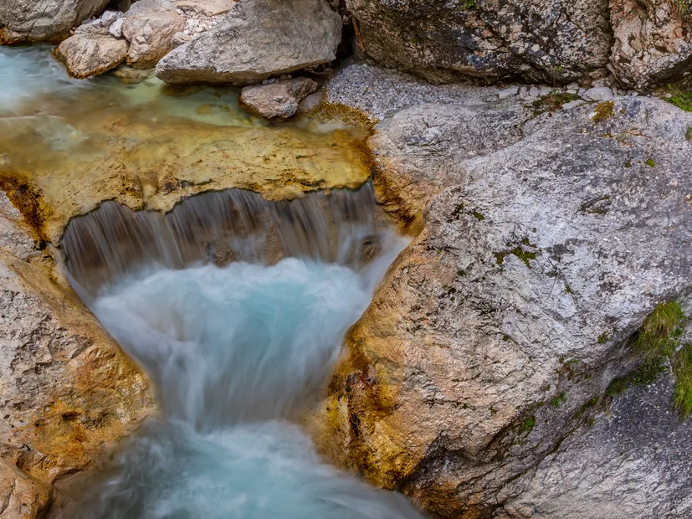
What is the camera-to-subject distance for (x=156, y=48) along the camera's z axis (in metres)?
9.02

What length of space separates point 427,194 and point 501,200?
5.46 feet

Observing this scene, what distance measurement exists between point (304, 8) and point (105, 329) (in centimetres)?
518

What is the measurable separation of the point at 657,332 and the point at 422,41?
14.8ft

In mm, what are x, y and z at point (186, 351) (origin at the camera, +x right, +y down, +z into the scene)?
(-1605, 928, 6101)

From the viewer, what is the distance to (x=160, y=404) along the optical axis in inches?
217

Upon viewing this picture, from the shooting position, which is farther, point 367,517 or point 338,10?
point 338,10

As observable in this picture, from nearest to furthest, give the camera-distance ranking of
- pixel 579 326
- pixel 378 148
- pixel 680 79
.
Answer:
1. pixel 579 326
2. pixel 680 79
3. pixel 378 148

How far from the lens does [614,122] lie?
6073mm

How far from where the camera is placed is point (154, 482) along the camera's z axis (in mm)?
5187

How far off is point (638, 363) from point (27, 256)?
18.2 feet

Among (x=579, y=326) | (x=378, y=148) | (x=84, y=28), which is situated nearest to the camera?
(x=579, y=326)

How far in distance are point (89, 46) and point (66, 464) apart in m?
6.35

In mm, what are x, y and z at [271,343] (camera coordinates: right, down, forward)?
(-770, 867, 6323)

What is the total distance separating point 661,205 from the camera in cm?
529

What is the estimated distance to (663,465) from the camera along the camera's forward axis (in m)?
5.36

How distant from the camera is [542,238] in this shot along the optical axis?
529cm

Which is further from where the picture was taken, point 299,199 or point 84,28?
point 84,28

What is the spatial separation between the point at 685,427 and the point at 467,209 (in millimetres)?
2587

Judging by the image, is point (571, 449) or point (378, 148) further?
point (378, 148)

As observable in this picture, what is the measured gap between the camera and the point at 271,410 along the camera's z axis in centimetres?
596

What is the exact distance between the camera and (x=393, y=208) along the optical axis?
285 inches

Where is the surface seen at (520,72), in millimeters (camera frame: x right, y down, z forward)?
(2031, -2193, 7580)
